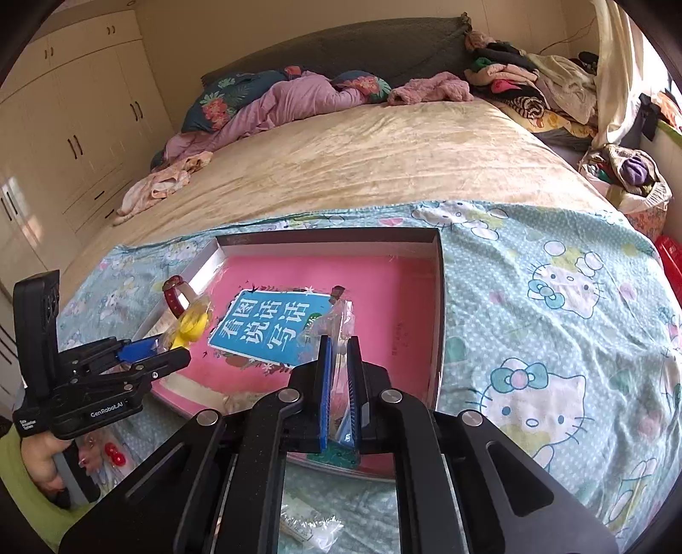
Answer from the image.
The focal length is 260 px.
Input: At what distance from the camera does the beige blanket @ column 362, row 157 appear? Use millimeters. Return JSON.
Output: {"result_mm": 537}
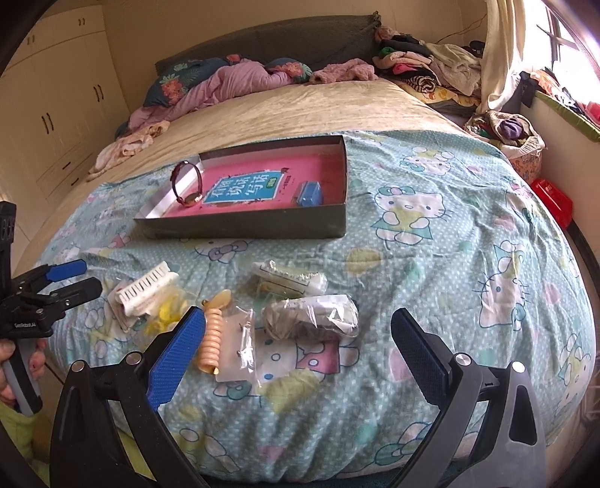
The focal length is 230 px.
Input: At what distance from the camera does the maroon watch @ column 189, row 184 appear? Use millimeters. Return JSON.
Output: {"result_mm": 404}
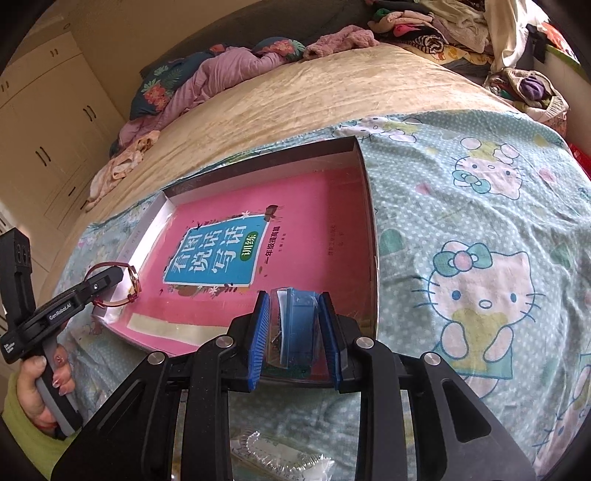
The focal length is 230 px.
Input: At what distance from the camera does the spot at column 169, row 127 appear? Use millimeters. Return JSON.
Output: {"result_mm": 1017}
